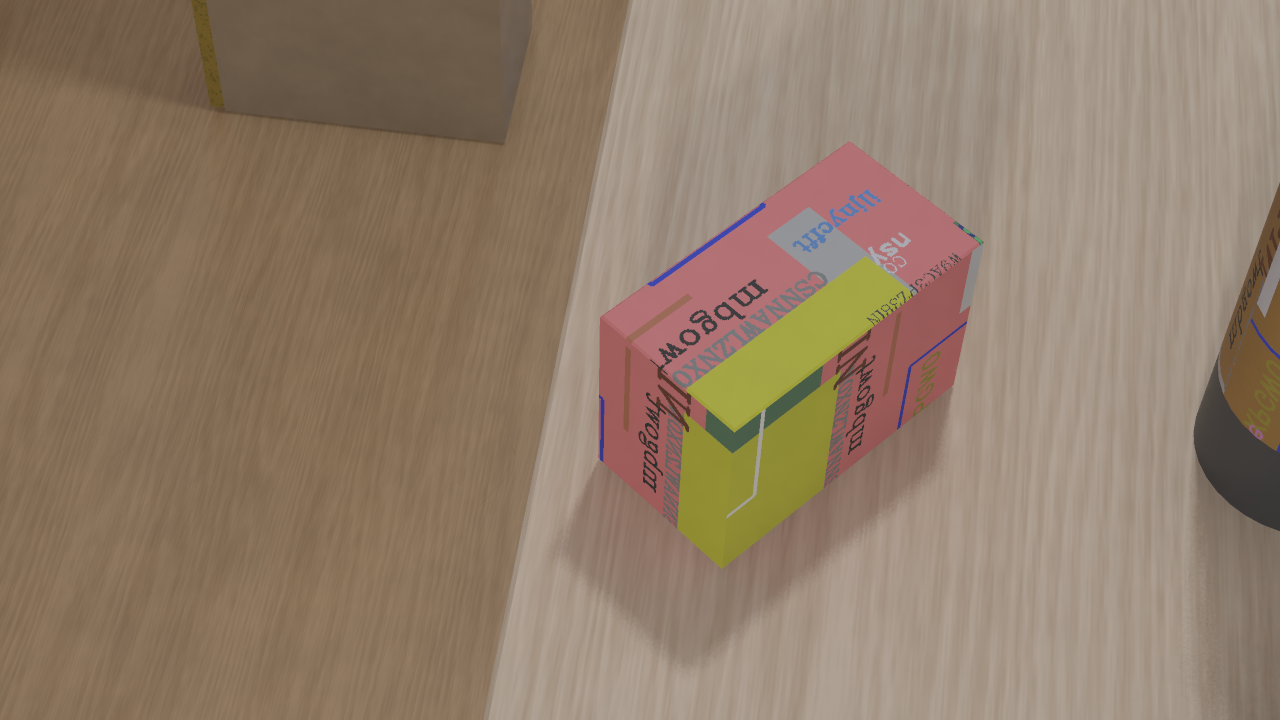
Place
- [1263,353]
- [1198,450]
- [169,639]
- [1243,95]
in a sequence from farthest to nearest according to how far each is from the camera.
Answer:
[169,639]
[1243,95]
[1198,450]
[1263,353]

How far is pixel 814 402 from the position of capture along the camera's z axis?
749 mm

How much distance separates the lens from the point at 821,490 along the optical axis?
0.802 m

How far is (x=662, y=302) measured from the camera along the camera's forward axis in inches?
29.47

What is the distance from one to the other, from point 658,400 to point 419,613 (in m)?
1.106

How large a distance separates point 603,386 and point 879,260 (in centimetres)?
10.2

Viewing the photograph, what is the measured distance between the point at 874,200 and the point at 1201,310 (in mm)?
156

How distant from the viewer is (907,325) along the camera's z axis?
76.5 centimetres

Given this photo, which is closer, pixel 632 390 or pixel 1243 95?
pixel 632 390

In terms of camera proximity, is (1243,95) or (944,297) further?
(1243,95)

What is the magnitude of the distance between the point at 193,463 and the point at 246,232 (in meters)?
0.256

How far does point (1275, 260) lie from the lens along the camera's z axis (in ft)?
2.376

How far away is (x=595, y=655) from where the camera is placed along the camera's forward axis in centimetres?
75.9

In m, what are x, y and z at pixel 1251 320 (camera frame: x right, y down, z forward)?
(0.200, -0.013, 0.749)

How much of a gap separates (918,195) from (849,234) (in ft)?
0.100

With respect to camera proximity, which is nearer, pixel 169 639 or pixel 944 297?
pixel 944 297

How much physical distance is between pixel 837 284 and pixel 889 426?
77 mm

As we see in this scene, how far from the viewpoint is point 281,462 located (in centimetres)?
190.7

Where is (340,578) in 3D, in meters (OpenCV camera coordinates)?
(-0.241, 0.176, 1.839)

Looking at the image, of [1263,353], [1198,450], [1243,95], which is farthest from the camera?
[1243,95]

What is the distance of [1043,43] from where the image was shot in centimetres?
94.2

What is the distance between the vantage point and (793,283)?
0.755m

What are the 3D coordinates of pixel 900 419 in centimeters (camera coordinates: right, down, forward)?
(9.3, 2.1, 81.4)
